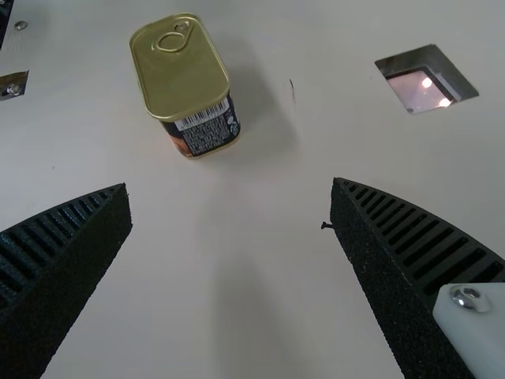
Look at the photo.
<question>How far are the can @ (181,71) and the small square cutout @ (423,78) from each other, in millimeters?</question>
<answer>182</answer>
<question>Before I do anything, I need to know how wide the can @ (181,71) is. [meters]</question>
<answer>0.057</answer>
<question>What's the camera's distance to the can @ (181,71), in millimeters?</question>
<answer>209</answer>
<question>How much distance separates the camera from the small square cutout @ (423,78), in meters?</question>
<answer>0.238</answer>
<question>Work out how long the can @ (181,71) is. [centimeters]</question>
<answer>10.9</answer>
